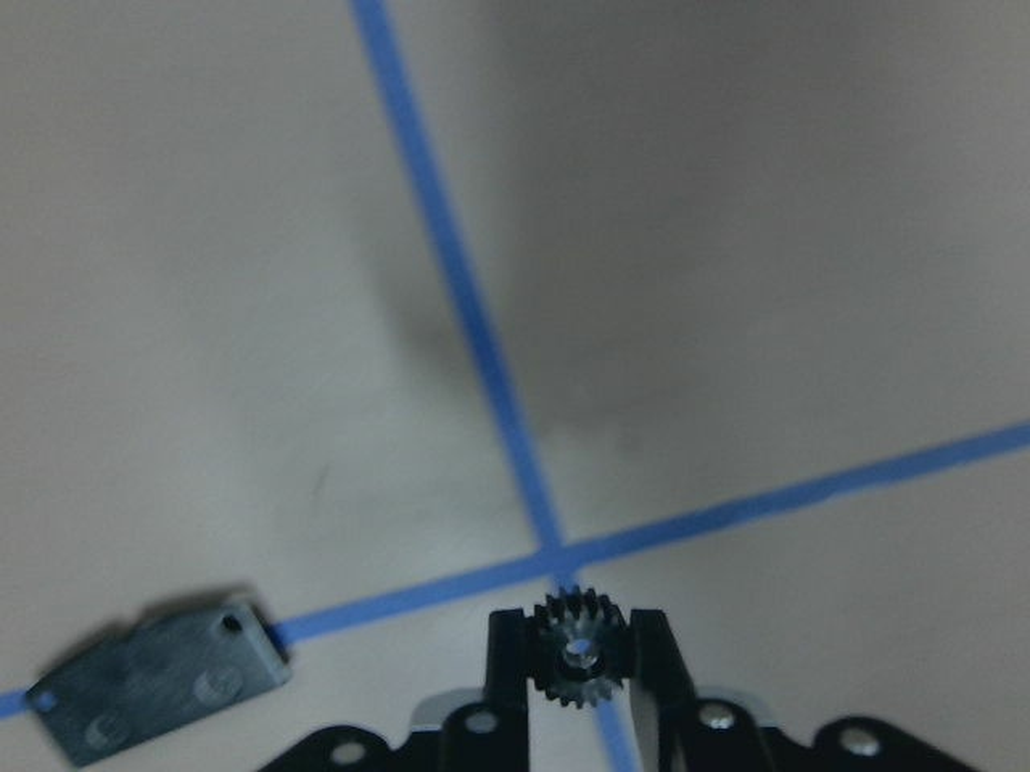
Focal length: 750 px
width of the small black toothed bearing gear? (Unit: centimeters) about 2 cm
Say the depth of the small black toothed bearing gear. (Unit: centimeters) about 15 cm
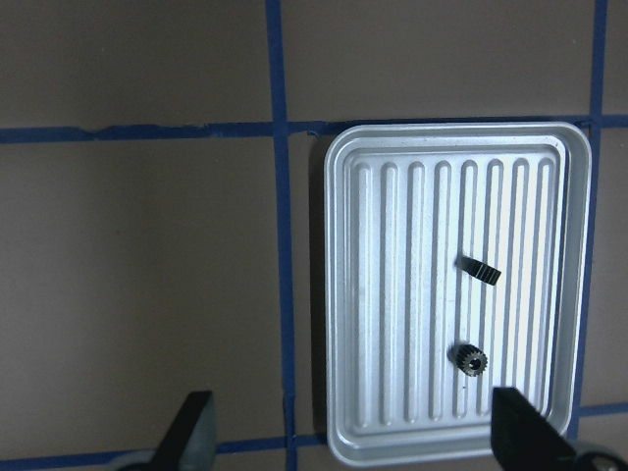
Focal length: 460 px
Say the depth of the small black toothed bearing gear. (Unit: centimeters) about 36 cm
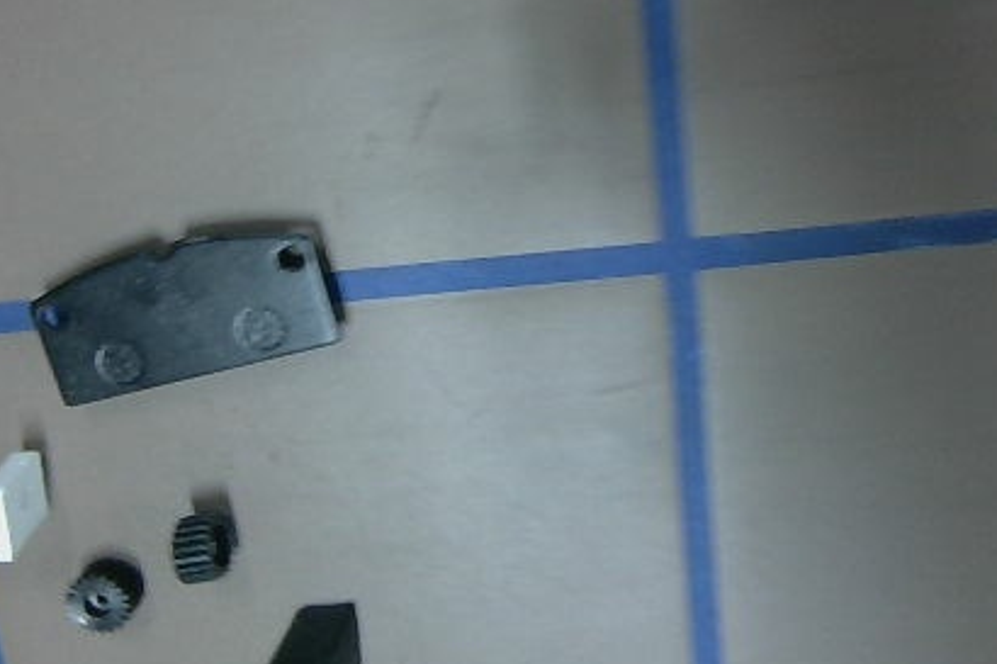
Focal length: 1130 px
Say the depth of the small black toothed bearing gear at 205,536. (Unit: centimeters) about 35 cm
